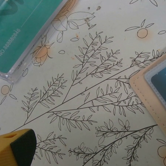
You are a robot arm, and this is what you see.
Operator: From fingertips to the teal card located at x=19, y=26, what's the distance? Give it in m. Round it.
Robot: The Euclidean distance from the gripper fingertips to the teal card located at x=19, y=26 is 0.11 meters.
